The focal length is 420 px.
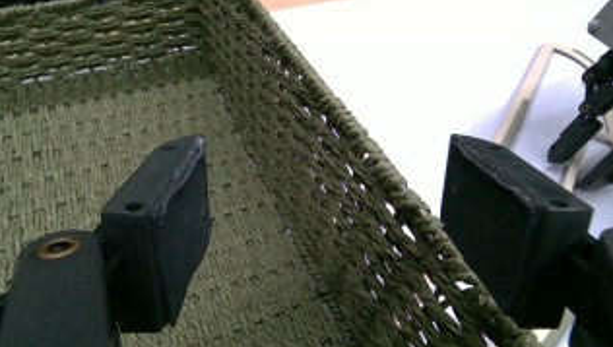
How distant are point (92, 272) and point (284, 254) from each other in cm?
19.3

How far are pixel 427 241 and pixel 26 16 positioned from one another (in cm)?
33.0

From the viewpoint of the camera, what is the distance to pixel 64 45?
333 millimetres

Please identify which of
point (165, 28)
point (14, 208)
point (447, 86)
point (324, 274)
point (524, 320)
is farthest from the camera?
point (447, 86)

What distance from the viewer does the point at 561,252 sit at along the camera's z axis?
7.7 cm

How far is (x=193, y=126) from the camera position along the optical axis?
1.067 ft

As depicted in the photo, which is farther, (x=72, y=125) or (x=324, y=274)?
(x=72, y=125)

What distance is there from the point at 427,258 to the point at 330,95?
0.079m

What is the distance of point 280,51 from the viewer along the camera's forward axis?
21.3cm

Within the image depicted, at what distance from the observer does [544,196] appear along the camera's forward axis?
0.078 m

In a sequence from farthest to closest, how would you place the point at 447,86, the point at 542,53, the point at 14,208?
the point at 542,53, the point at 447,86, the point at 14,208

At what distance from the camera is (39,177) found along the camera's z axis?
10.99 inches

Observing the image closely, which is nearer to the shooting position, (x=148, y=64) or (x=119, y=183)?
(x=119, y=183)

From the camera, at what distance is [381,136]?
1.115 feet

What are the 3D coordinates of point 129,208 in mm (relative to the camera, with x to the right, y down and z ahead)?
(-32, 6, 75)

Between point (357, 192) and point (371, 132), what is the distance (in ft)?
0.580

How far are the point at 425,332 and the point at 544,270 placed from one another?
3.32 inches

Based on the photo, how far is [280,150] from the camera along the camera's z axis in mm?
248

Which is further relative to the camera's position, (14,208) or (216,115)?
(216,115)

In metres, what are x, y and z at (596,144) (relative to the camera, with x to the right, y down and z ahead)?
(0.244, -0.025, 0.355)

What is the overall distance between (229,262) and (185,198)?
0.169 m

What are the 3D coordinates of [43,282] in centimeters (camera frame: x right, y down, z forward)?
(-3.9, 1.6, 6.2)

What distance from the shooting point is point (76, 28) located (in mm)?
327
